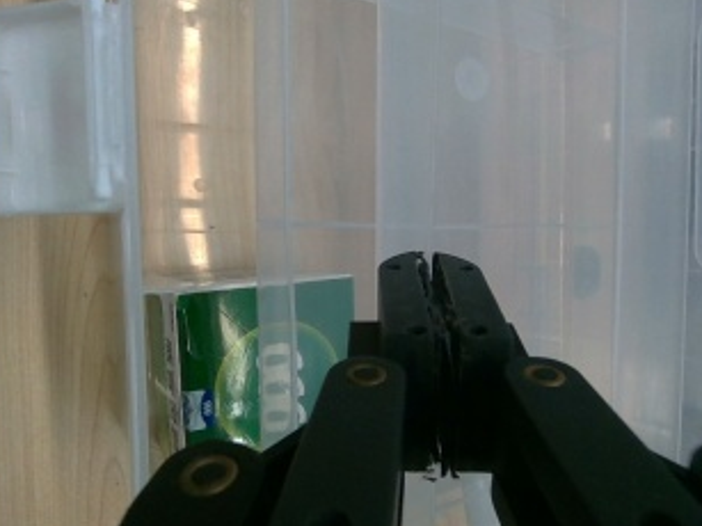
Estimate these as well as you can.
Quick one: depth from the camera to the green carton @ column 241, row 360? Its depth is about 196 mm.
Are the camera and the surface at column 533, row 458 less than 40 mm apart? nope
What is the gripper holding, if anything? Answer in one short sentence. The gripper is not holding anything.
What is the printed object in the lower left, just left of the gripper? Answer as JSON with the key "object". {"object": "green box"}
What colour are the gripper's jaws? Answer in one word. Black
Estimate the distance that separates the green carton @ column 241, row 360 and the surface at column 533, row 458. Looks like 151 mm.
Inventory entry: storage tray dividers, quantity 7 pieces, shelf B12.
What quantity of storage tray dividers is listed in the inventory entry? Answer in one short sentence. The entry lists 7 pieces.
